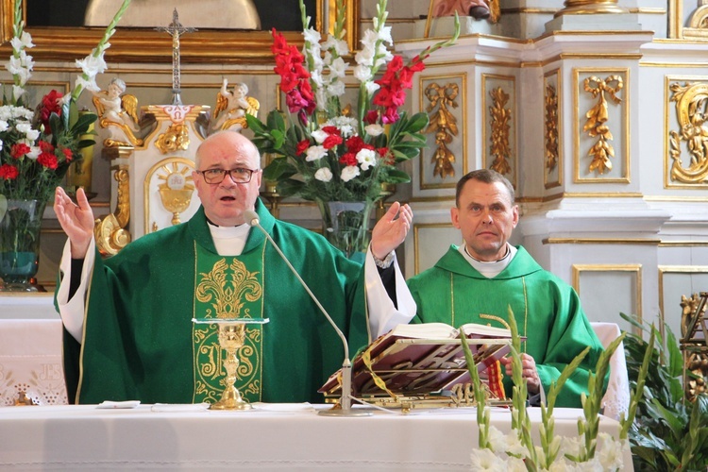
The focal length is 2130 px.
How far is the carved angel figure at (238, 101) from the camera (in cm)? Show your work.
Edge pixels: (225, 78), (225, 130)
True size ~ 27.8 cm
Size in the image = 130 - 78 = 52 px
Depth = focal length * true size / size in the image = 2130 * 27.8 / 52 = 1138.7 cm
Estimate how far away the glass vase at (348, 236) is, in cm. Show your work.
Edge pixels: (360, 202), (360, 264)
True size ~ 32.0 cm
Size in the image = 264 - 202 = 62 px
Depth = focal length * true size / size in the image = 2130 * 32.0 / 62 = 1099.4 cm
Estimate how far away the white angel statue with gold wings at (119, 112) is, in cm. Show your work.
Edge pixels: (112, 79), (134, 146)
True size ~ 37.2 cm
Size in the image = sqrt((134 - 112)**2 + (146 - 79)**2) = 71 px
Depth = focal length * true size / size in the image = 2130 * 37.2 / 71 = 1116.0 cm
